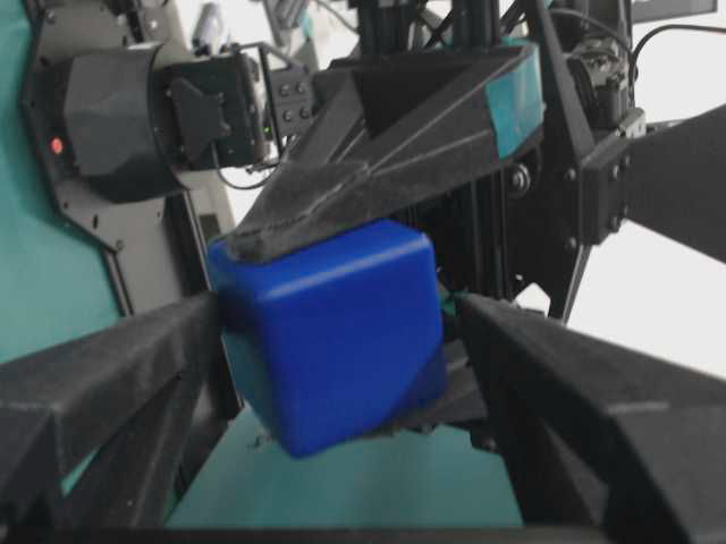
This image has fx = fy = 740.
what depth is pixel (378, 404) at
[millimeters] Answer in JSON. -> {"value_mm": 154}
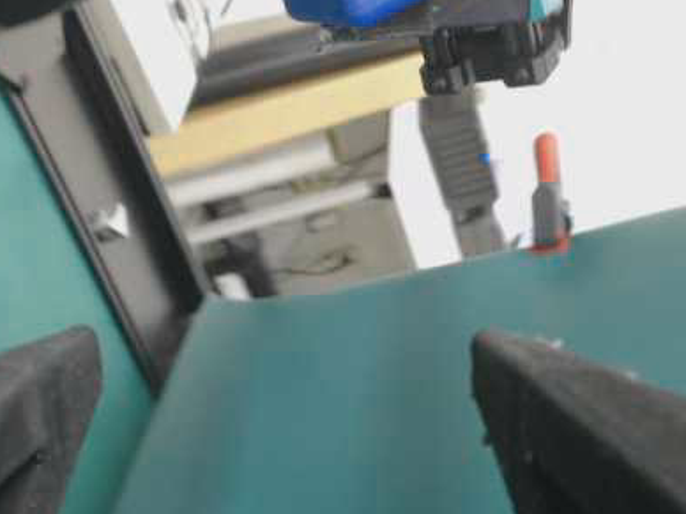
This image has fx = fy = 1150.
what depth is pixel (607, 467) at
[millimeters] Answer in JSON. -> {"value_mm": 109}
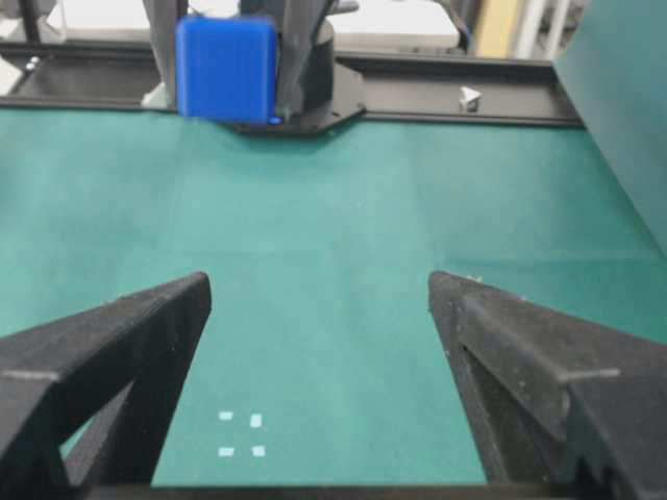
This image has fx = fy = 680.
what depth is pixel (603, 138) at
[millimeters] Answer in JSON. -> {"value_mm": 721}
